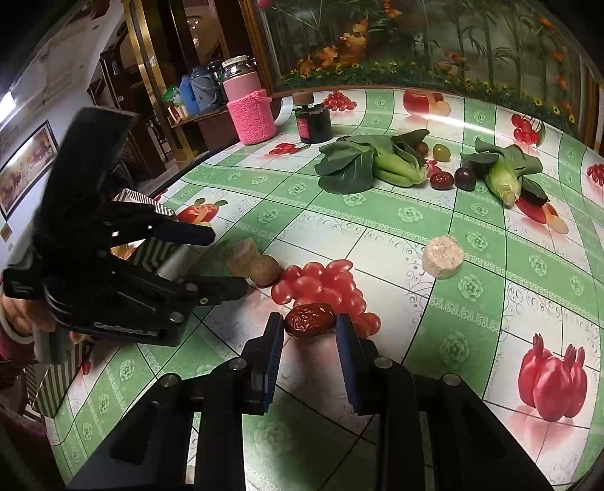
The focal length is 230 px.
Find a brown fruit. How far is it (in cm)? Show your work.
Location: (311, 319)
Edges: (307, 304), (312, 336)
Apparent size = sqrt((312 - 307)^2 + (336 - 304)^2) = 32 px
Physical size: about 1.8 cm
Depth = focal length * physical size / apparent size = 230 * 1.8 / 32 = 12.9 cm
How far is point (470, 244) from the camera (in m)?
0.161
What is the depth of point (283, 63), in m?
1.015
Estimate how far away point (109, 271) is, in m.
0.090
